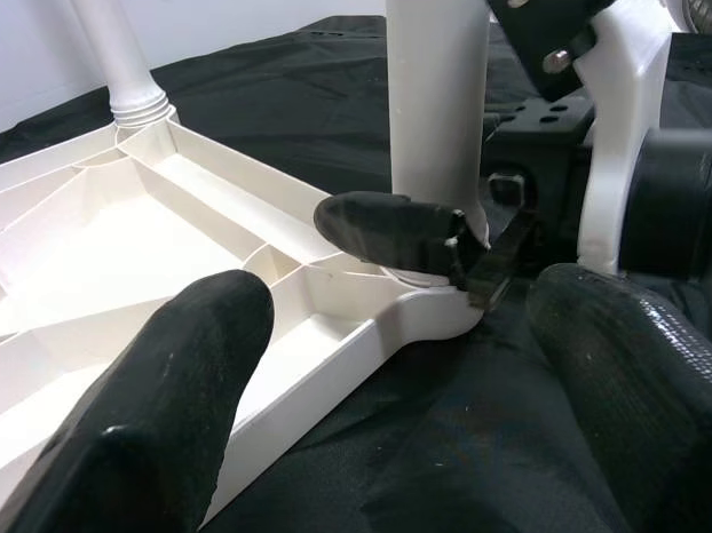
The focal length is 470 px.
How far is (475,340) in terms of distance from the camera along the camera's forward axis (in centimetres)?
22.5

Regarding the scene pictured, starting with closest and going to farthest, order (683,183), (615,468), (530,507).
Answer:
1. (615,468)
2. (683,183)
3. (530,507)

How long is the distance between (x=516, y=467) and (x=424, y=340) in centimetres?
7.0

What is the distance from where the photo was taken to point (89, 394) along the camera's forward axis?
0.061m

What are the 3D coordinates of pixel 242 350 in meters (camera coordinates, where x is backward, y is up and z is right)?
(-0.084, -0.015, -0.020)

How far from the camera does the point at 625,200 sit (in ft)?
0.408

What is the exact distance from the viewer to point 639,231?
12.8 centimetres

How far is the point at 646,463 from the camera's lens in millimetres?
63

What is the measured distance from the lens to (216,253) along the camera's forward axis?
28.7 centimetres

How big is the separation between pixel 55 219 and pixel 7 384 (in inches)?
5.96

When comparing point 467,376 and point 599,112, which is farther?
point 467,376

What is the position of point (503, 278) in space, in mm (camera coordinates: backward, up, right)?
(-138, -4, 43)

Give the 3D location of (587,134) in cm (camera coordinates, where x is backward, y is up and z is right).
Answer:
(-14.1, 4.0, 7.0)

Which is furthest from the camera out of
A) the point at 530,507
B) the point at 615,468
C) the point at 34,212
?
the point at 34,212

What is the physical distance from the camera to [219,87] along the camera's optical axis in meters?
0.528

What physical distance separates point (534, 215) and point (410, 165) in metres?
0.057

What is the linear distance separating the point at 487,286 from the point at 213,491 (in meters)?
0.092

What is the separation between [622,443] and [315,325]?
173 mm

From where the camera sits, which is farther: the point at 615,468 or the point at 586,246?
the point at 586,246

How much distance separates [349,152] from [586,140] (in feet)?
0.834

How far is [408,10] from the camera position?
15.6 cm

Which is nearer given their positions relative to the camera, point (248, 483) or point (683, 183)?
point (683, 183)

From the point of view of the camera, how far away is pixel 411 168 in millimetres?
190
